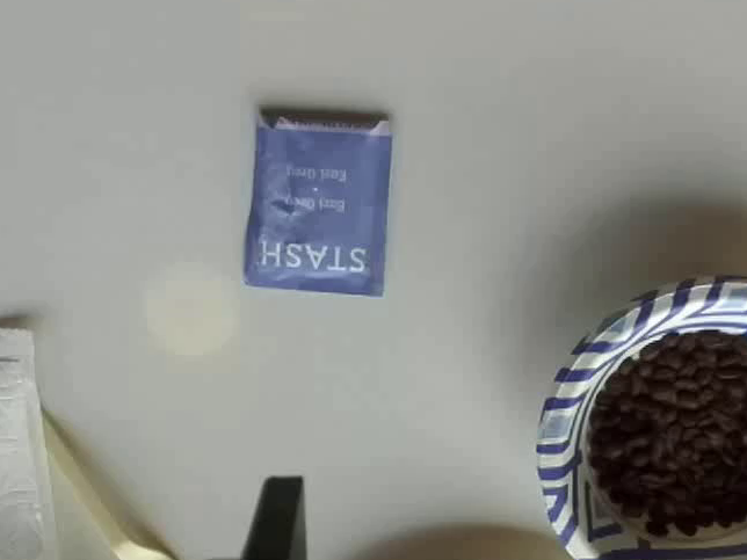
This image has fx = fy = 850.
> need width of the blue tea packet
(Unit: cm) A rough figure will do.
6
> From the camera, how far is the blue tea packet? (Unit: cm) A rough figure will do.
38
